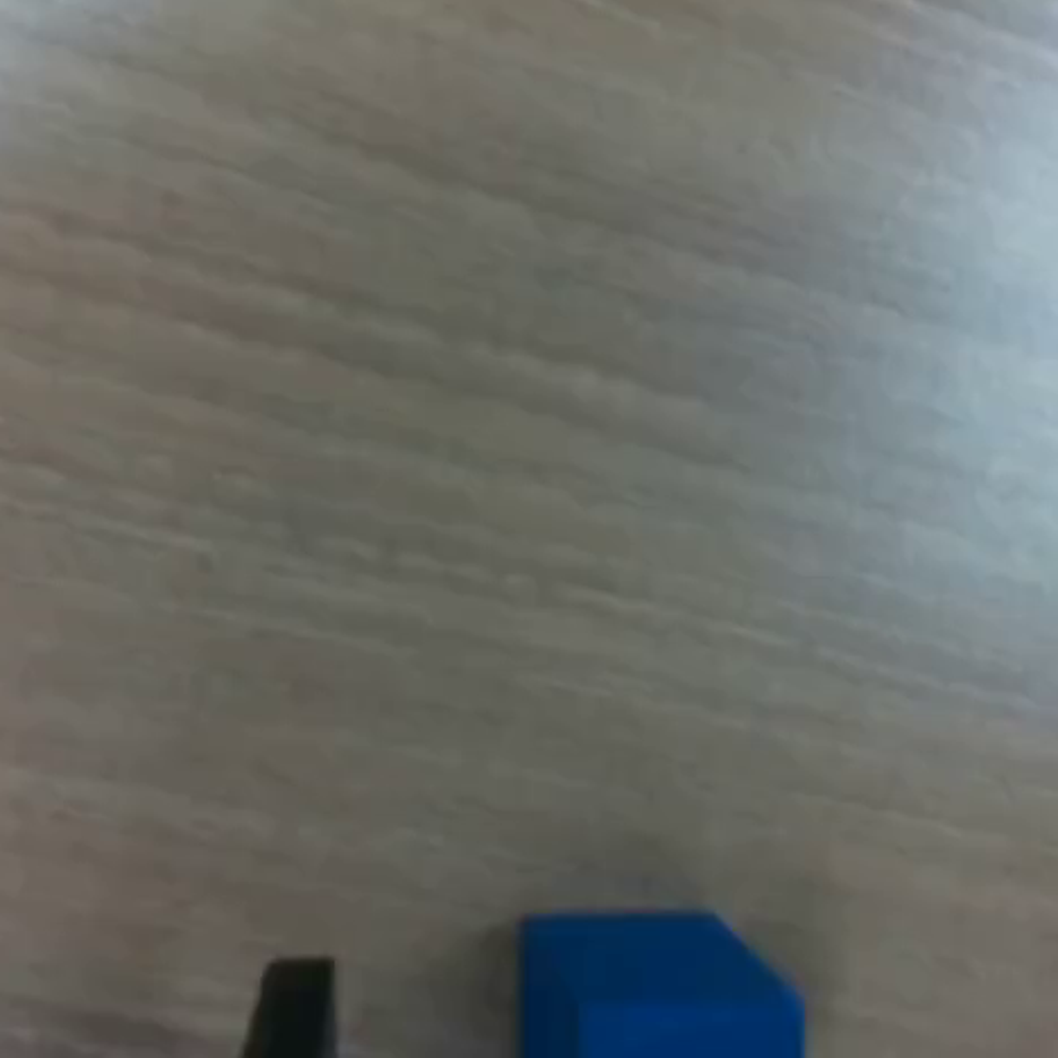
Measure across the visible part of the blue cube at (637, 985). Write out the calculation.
Real span ≈ 3.2 cm
Opposite edges: (521, 985), (790, 985)
Span in pixels = 790 - 521 = 269 px
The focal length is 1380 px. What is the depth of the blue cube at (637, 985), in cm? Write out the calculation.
Distance from the camera = focal length * real span / span in pixels = 1380 * 3.2 / 269 = 16.4 cm
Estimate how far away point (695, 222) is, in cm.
16.7
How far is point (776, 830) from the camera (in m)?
0.175
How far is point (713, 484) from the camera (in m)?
0.170
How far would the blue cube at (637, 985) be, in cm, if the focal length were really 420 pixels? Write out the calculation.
Distance from the camera = focal length * real span / span in pixels = 420 * 3.2 / 269 = 5.0 cm
